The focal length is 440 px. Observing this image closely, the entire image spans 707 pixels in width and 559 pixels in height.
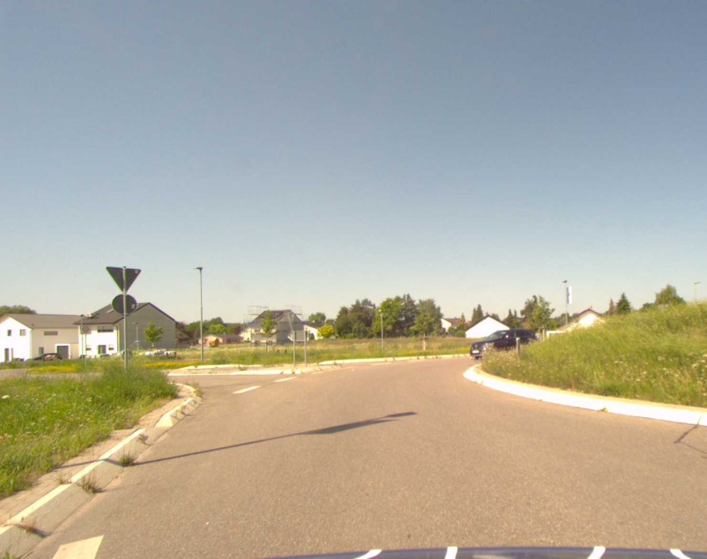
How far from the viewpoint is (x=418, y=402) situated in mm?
9313

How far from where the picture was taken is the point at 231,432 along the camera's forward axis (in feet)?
25.9

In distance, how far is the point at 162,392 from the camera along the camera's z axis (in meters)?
11.1

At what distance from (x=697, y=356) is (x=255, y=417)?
881cm

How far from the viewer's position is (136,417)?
881cm

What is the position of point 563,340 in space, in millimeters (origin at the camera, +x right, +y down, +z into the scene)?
(6503, 1826, 12280)

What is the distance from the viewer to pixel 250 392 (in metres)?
13.7

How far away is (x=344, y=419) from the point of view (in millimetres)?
8192

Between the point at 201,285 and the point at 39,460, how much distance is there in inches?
1071

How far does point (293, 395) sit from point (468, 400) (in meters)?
5.15

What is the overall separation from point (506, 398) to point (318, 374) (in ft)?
37.3

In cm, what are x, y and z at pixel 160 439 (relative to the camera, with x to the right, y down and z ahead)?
(-308, 269, 792)

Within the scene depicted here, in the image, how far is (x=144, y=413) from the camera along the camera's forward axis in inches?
374

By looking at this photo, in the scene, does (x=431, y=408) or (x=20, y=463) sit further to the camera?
(x=431, y=408)

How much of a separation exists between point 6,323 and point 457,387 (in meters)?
93.5

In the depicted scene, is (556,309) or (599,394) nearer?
(599,394)

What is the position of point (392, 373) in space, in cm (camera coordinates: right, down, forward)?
(172, 381, 1761)

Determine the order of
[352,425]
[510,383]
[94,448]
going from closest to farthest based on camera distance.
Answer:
[94,448] → [352,425] → [510,383]

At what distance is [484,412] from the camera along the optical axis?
302 inches

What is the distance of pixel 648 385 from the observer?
22.8ft

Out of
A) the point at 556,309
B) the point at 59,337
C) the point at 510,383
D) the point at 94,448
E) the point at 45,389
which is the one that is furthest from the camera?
the point at 59,337

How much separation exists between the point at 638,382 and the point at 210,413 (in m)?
9.02
